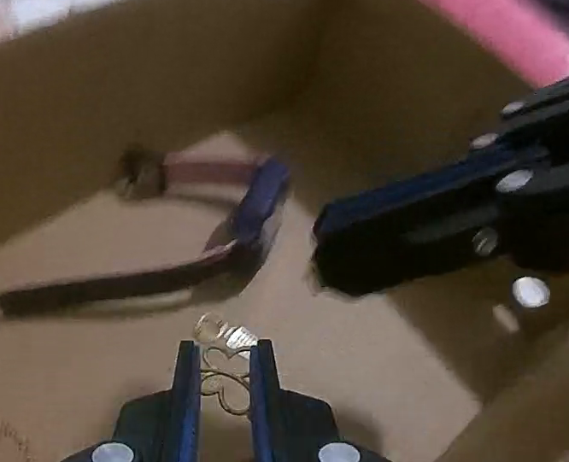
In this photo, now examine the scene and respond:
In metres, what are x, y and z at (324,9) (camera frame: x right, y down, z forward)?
(0.024, -0.123, 0.275)

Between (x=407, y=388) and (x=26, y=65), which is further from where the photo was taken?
(x=407, y=388)

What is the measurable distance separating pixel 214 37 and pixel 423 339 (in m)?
0.181

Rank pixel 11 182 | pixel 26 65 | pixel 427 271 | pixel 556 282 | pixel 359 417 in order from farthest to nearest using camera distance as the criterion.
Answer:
pixel 556 282 → pixel 359 417 → pixel 11 182 → pixel 26 65 → pixel 427 271

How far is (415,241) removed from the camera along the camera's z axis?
0.108 meters

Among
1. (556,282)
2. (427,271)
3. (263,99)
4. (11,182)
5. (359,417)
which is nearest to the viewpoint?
(427,271)

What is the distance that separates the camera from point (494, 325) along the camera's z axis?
273 mm

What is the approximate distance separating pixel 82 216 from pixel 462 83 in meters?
0.202

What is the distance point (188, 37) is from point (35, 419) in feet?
0.593

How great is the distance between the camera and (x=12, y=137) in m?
0.188

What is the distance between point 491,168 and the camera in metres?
0.110

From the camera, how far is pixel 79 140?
219 mm

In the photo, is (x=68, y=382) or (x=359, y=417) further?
(x=359, y=417)

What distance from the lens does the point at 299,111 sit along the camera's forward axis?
1.069 ft

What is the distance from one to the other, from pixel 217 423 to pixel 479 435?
115 millimetres

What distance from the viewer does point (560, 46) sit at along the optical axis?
1.381ft

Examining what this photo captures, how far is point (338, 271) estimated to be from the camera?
12.1cm

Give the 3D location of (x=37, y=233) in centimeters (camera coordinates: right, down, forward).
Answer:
(-12.1, 0.1, 23.8)

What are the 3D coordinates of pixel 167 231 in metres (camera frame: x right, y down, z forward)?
(-0.058, 0.000, 0.258)

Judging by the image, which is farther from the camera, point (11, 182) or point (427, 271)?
point (11, 182)

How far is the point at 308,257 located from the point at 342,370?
61 mm

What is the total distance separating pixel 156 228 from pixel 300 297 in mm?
79

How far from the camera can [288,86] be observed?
0.311 meters
